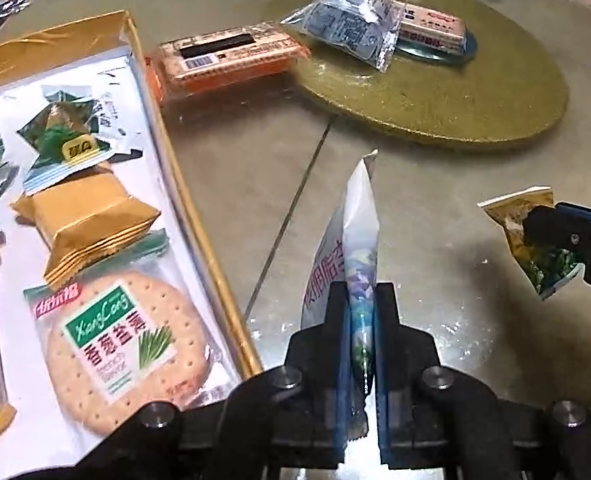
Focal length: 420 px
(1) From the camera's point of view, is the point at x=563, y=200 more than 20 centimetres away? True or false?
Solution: true
